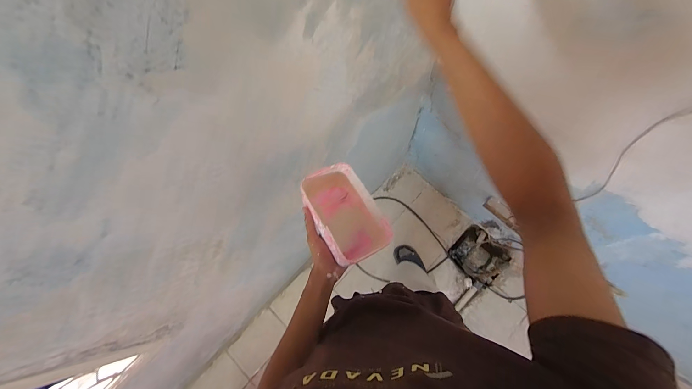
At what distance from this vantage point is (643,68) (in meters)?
0.600

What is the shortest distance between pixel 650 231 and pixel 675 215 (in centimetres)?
7.4

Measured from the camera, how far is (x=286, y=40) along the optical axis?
43.7cm

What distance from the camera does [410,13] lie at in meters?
0.325

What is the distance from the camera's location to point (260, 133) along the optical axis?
557mm

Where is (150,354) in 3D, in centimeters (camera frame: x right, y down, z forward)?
(-58.4, 47.7, 90.2)

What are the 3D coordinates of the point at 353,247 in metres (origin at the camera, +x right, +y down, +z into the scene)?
(0.014, 0.107, 0.607)

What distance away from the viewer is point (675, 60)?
55.9 cm

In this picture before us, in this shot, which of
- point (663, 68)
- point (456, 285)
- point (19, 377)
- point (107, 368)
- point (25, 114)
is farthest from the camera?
point (456, 285)

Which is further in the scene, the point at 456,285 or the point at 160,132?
the point at 456,285

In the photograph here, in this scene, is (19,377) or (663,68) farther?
(663,68)

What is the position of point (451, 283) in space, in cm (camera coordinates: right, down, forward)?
(55.2, 46.8, 158.5)

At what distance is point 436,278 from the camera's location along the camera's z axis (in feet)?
5.218

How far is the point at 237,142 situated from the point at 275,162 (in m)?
0.157

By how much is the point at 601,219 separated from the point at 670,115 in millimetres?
420

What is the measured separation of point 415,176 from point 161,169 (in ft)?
4.756

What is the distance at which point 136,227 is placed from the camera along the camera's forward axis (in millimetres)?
475

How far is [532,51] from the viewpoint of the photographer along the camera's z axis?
70.8 centimetres

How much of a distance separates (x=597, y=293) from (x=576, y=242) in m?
0.054

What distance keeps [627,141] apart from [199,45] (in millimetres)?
905

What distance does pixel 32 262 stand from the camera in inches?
14.80

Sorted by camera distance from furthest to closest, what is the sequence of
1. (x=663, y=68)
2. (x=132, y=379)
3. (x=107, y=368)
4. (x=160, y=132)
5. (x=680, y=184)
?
1. (x=132, y=379)
2. (x=107, y=368)
3. (x=680, y=184)
4. (x=663, y=68)
5. (x=160, y=132)

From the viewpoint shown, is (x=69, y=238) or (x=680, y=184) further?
(x=680, y=184)
